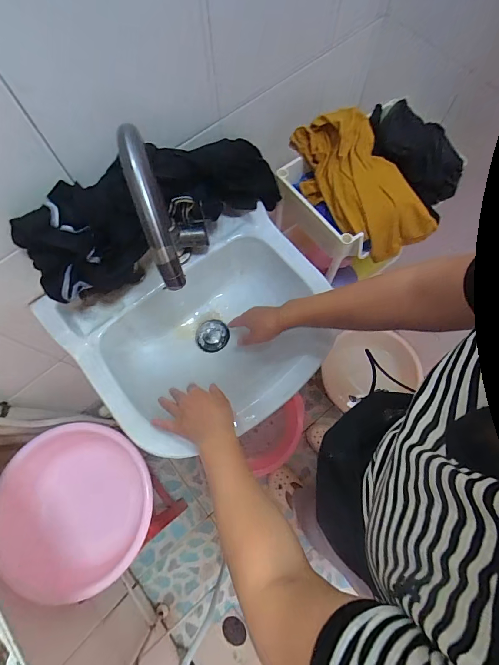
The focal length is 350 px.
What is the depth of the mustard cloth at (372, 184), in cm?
69.4
